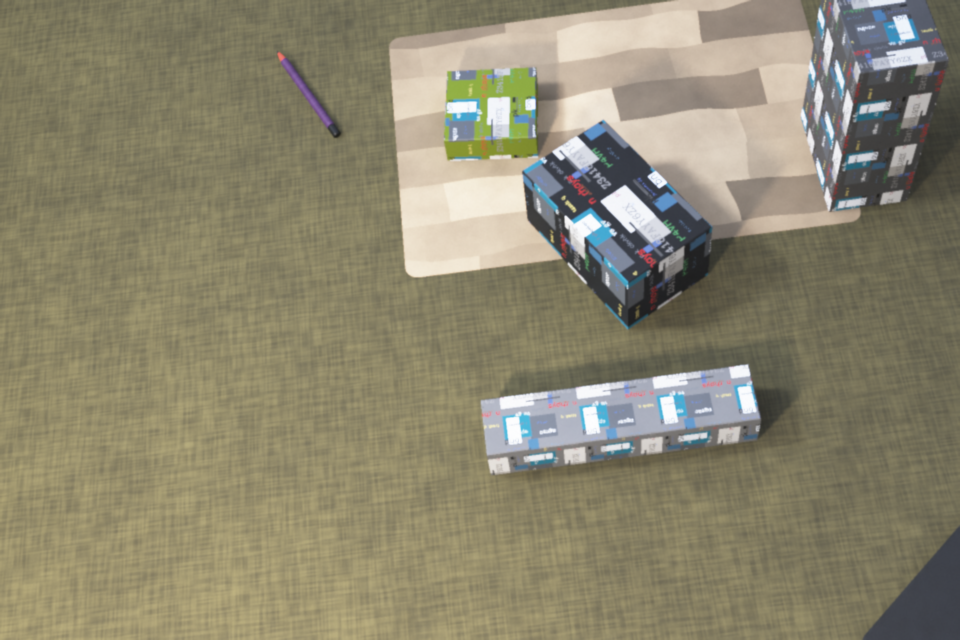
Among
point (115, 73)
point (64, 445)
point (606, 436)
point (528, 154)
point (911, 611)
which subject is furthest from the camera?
point (115, 73)

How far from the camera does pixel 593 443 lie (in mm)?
959

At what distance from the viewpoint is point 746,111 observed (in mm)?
1133

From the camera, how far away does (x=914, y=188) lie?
1.08 metres

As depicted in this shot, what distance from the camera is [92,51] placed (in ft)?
4.06

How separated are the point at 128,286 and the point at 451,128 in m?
0.29

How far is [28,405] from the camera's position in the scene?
3.462ft

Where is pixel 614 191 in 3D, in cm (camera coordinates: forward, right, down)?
(102.2, 10.1, -9.6)

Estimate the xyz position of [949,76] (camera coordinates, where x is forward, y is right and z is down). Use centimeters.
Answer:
(113.2, 38.9, -20.2)

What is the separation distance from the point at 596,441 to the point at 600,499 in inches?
1.78

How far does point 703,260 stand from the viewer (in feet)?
3.38

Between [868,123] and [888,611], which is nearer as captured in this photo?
[888,611]

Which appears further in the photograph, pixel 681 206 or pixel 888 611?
pixel 681 206

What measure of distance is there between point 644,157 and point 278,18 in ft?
1.20

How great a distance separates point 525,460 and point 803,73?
42.7 centimetres

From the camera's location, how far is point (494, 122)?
111.6 cm

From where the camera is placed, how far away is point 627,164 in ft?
3.39
